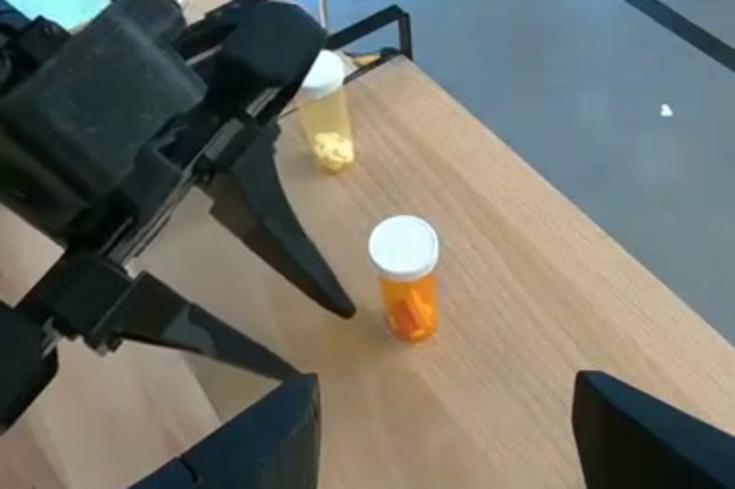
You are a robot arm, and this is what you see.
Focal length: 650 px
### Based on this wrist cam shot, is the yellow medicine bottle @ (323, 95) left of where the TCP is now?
Yes

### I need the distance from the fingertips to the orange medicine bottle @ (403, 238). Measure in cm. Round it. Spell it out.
Thirteen centimetres

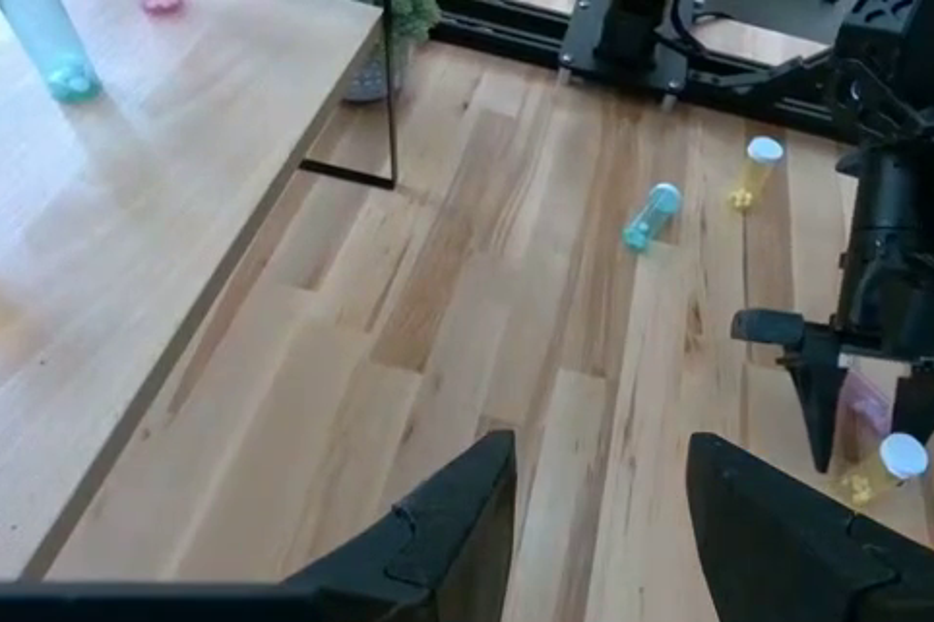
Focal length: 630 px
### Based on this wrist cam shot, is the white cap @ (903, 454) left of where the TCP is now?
No

